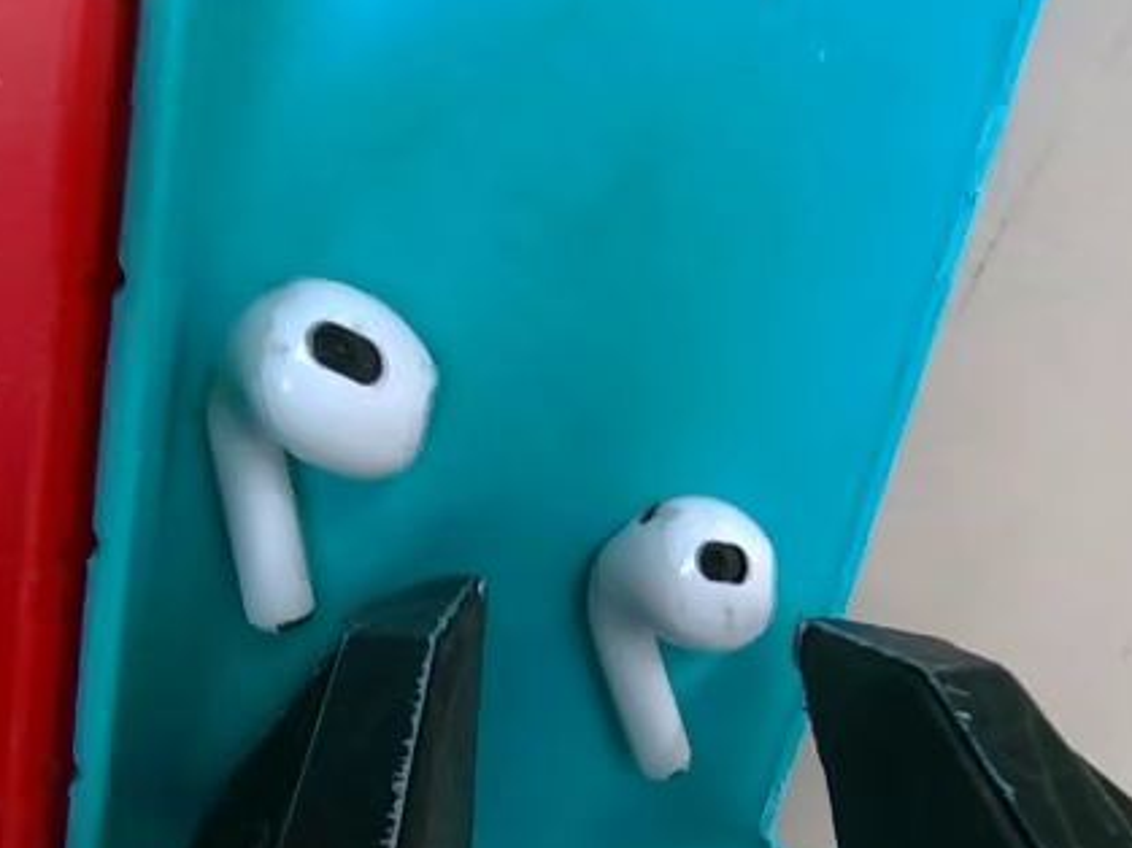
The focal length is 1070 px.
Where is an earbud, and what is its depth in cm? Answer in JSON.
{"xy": [684, 579], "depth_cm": 9.7}
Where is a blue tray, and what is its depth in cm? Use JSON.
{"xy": [655, 176], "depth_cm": 9.7}
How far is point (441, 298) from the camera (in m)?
0.094
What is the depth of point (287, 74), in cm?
8.3
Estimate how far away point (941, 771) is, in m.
0.074
